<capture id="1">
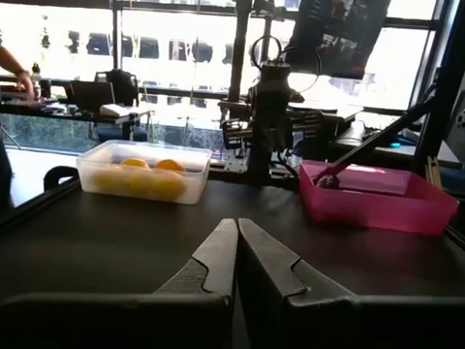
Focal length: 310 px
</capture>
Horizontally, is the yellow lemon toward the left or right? left
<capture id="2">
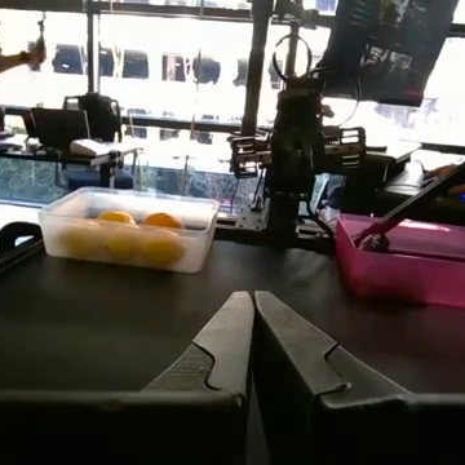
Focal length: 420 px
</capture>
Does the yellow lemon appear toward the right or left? left
